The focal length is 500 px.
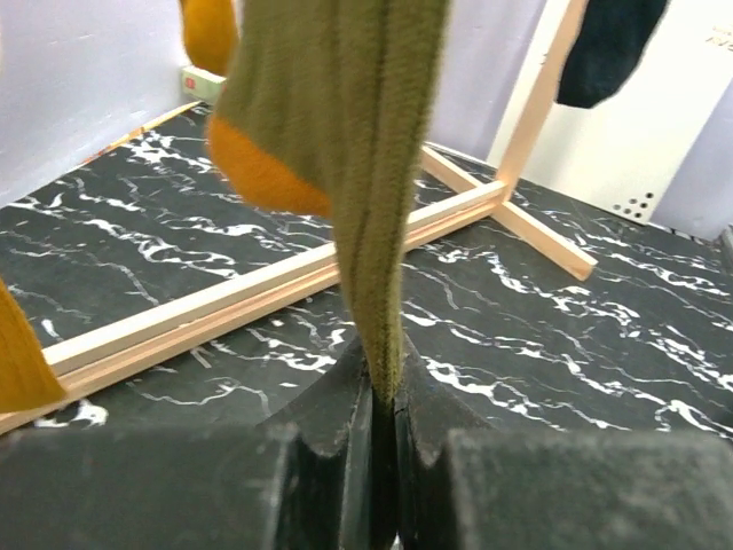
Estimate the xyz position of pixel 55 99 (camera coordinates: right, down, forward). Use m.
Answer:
(-0.288, -0.163, 0.472)

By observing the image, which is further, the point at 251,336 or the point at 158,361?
the point at 251,336

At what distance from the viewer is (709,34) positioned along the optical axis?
0.544 meters

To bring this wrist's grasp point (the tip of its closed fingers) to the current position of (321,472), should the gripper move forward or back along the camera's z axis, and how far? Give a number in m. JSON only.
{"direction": "back", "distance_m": 0.107}

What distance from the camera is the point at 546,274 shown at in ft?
1.717

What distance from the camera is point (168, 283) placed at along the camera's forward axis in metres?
0.402

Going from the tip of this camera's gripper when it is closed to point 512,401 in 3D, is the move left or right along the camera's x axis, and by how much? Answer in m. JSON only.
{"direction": "right", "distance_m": 0.109}

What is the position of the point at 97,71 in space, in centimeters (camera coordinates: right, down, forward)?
(-27.2, -20.6, 51.4)

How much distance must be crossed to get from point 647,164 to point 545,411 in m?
0.421

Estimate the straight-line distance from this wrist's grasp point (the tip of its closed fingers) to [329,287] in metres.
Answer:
0.290

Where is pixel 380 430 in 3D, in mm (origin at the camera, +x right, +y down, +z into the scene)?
(3, 29, 92)

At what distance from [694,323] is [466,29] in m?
0.471

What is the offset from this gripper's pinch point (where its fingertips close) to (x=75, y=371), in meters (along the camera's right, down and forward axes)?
(-0.176, 0.038, 0.147)

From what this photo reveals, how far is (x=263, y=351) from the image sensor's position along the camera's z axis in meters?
0.371

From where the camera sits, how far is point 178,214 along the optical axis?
18.53 inches

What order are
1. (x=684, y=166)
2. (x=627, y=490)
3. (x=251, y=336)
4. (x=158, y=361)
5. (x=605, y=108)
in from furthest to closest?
(x=684, y=166) → (x=605, y=108) → (x=251, y=336) → (x=158, y=361) → (x=627, y=490)

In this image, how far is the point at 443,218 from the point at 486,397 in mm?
217

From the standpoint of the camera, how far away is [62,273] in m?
0.388

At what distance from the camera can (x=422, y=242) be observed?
19.92 inches

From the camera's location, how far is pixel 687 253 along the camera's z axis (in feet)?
2.052

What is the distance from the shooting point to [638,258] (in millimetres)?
591

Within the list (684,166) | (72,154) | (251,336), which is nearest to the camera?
(251,336)

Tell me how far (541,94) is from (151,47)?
0.443 metres

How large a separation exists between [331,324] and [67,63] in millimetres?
353

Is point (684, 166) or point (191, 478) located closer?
point (191, 478)

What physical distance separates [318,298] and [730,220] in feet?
2.115
